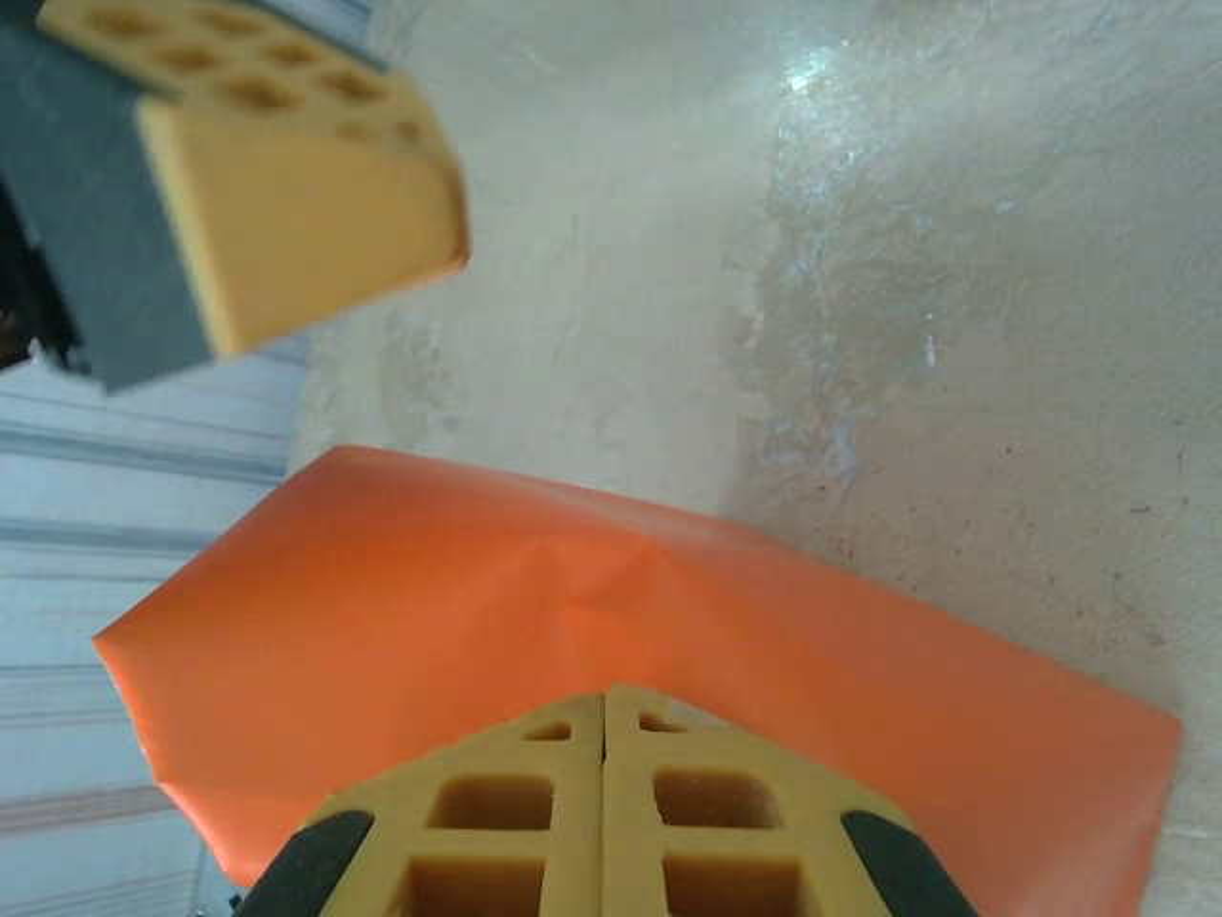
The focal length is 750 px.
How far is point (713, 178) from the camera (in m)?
0.314
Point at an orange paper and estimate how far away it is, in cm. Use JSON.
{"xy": [401, 602], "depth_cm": 13.4}
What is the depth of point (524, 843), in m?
0.060
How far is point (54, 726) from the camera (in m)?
0.609
